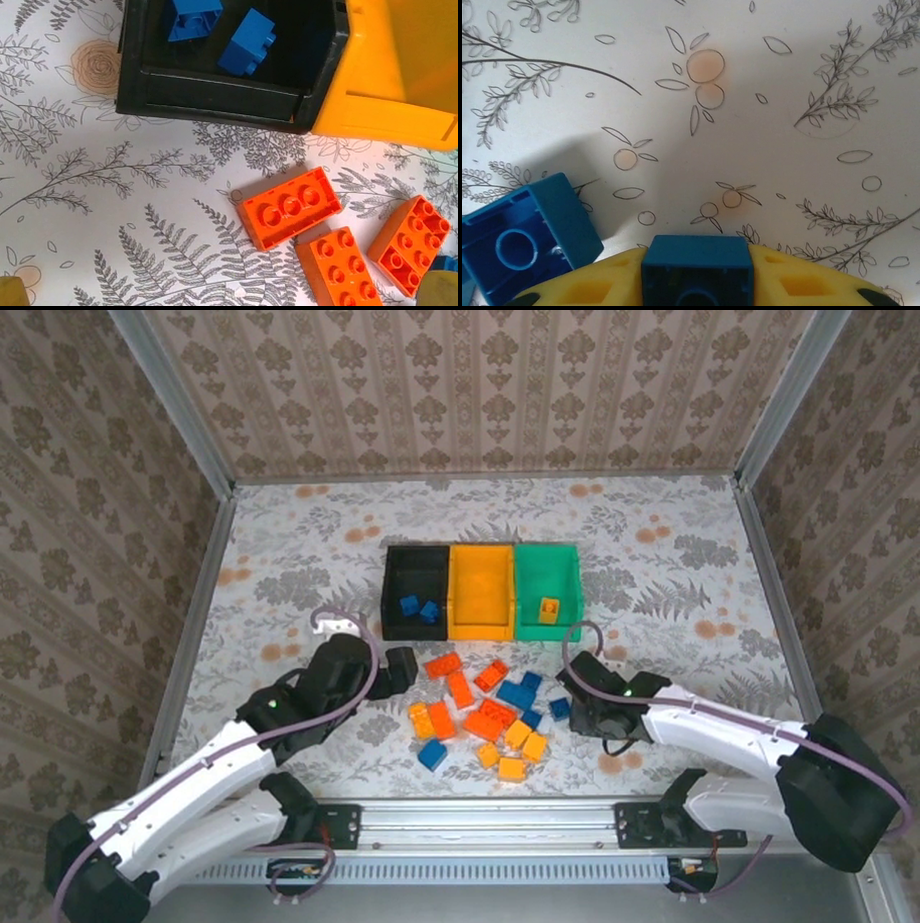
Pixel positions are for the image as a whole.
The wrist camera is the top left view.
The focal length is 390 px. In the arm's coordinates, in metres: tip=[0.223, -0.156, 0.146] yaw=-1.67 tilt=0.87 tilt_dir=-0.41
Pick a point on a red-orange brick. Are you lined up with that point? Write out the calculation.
Red-orange brick: pixel (289, 206)
Spot straight below the gripper: (137, 296)
Error right in the image ≈ 0.091 m
Error up in the image ≈ 0.052 m
Image right, in the arm's axes = (cos(yaw), sin(yaw)) = (cos(-1.67), sin(-1.67)) = (-0.099, -0.995)
Image up, in the arm's axes = (-sin(yaw), cos(yaw)) = (0.995, -0.099)
Move = error right · image right + error up · image up = 0.091 · (-0.099, -0.995) + 0.052 · (0.995, -0.099) = (0.043, -0.096) m
New position = tip + move = (0.223, -0.156) + (0.043, -0.096) = (0.266, -0.252) m
Length of the move = √(0.043² + (-0.096)²) = 0.105 m
Lined up (within 0.02 m)? 0.105 ≥ 0.02, so no
